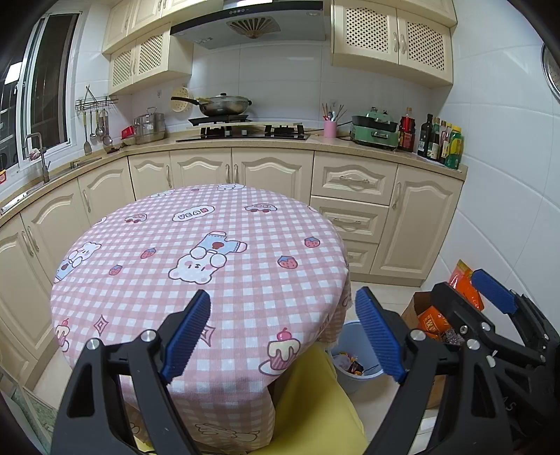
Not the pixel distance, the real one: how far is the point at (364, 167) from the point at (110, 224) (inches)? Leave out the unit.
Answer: 38.8
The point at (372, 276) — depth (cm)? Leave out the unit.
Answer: 121.4
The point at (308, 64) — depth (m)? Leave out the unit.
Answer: 1.130
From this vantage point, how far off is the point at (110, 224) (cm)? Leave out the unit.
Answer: 38.9
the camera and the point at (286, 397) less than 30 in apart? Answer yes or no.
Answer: yes
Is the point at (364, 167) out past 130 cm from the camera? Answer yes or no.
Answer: no
